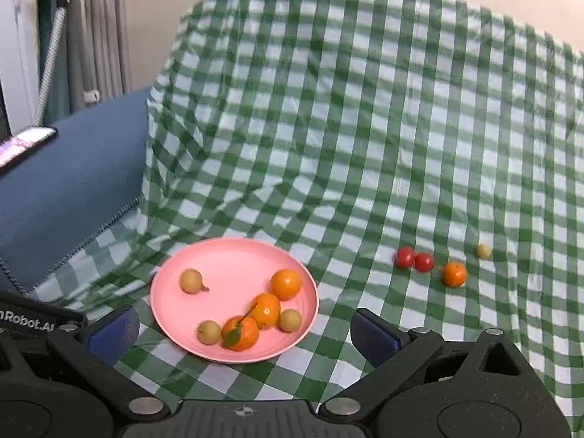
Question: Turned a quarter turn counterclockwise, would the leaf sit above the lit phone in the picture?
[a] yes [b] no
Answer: [a]

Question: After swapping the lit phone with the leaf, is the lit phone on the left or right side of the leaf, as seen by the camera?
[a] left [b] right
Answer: [b]

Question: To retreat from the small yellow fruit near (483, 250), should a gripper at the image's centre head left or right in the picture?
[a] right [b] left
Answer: [b]

